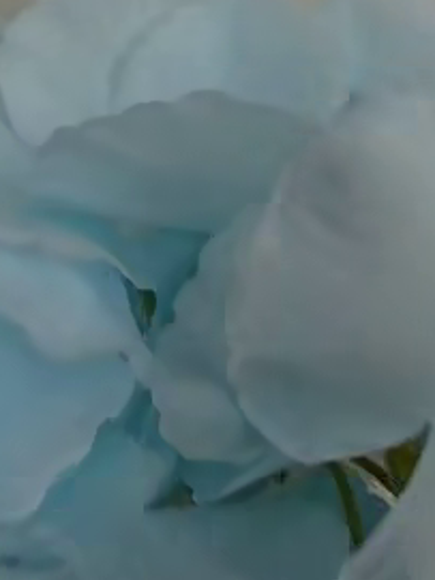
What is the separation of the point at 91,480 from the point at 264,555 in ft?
0.07

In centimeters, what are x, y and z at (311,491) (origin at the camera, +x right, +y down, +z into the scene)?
(1.1, 2.4, 10.3)

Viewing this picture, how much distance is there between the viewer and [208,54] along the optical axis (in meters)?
0.11

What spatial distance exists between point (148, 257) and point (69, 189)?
1.3cm

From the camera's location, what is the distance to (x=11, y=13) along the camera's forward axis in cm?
11.9

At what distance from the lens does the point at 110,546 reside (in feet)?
0.33

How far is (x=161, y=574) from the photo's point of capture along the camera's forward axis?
0.10m

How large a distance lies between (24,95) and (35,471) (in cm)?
4.6

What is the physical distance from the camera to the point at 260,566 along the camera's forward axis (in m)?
0.10

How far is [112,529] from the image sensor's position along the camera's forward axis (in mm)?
101

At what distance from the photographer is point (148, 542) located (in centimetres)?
10.2

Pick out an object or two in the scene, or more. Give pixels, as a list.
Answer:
- petals (181, 311)

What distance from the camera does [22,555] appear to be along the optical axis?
99 mm

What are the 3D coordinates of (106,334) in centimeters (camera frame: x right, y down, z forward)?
(-1.3, 0.5, 9.7)
